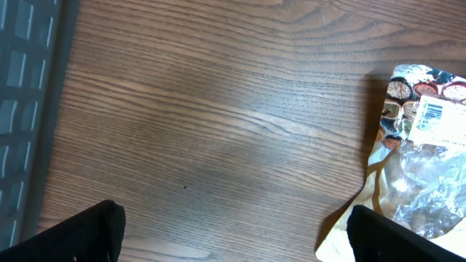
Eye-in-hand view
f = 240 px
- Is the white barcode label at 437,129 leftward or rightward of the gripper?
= right
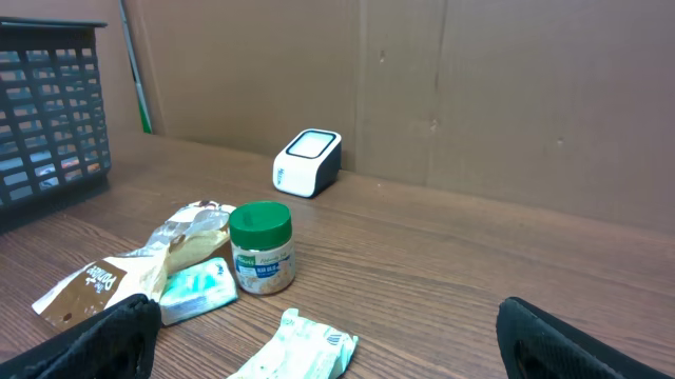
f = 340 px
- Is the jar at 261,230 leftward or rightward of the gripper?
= left
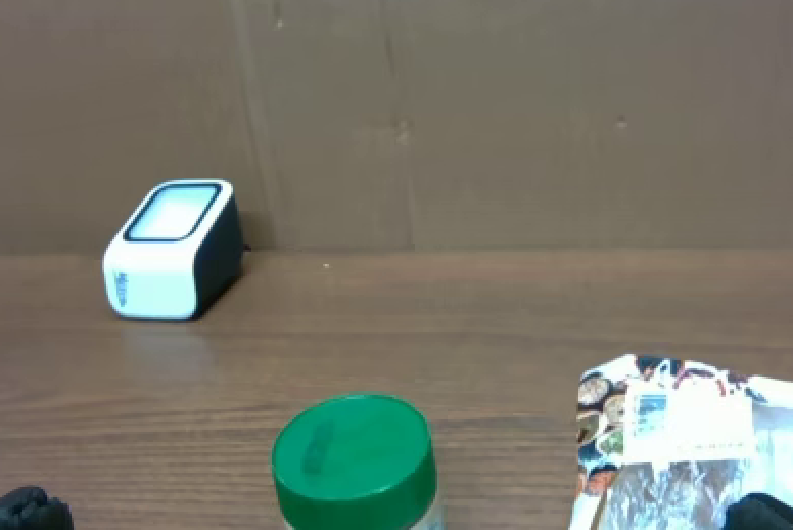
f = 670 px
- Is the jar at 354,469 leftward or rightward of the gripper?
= left
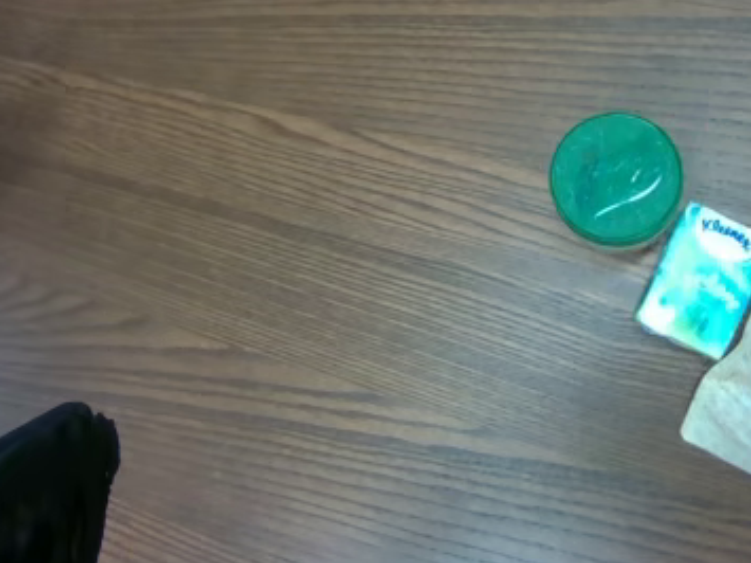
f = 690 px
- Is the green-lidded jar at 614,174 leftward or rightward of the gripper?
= right
